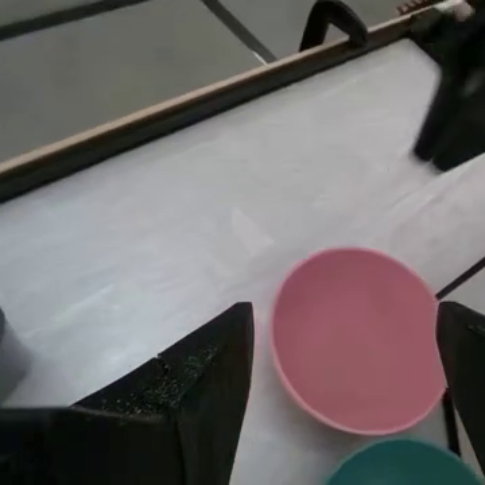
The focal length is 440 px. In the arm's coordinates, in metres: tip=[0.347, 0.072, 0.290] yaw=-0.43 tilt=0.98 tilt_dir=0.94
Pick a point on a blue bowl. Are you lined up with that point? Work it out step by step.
Blue bowl: pixel (398, 462)
Where the gripper would land if it went straight down: (213, 473)
Offset right in the picture ~ 0.131 m
Offset up in the picture ~ 0.006 m
Picture right, in the arm's axes = (cos(yaw), sin(yaw)) = (cos(-0.43), sin(-0.43)) = (0.909, -0.417)
Picture up, in the arm's axes = (-sin(yaw), cos(yaw)) = (0.417, 0.909)
Move = offset right * picture right + offset up * picture up = 0.131 * (0.909, -0.417) + 0.006 * (0.417, 0.909) = (0.122, -0.049) m
Target = tip + move = (0.347, 0.072) + (0.122, -0.049) = (0.469, 0.023) m
Distance to move = sqrt(0.122**2 + (-0.049)**2) = 0.131 m
Lined up (within 0.02 m)? 0.131 >= 0.02, so no
